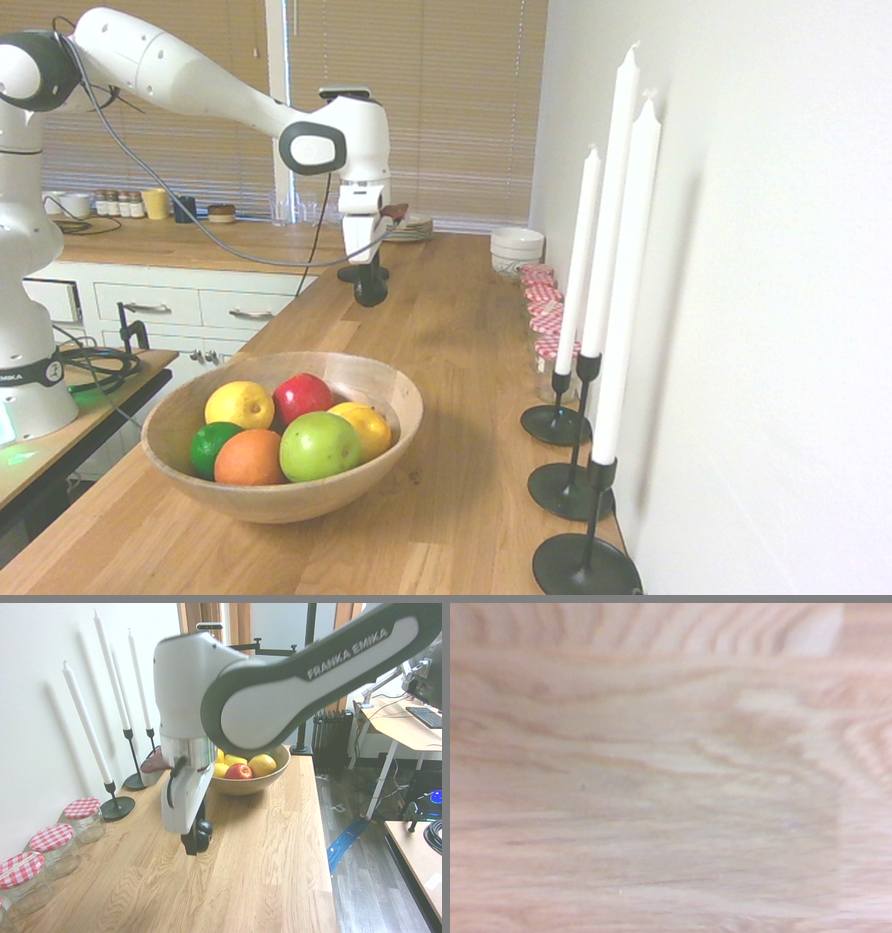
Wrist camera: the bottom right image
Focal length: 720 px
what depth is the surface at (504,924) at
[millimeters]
about 269 mm
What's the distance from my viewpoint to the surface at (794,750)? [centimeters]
about 27.2 cm
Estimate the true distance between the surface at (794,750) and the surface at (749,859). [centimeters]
about 4.4 cm
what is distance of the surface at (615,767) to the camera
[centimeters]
about 27.5 cm
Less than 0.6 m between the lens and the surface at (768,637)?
yes
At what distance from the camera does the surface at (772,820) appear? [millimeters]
about 269 mm
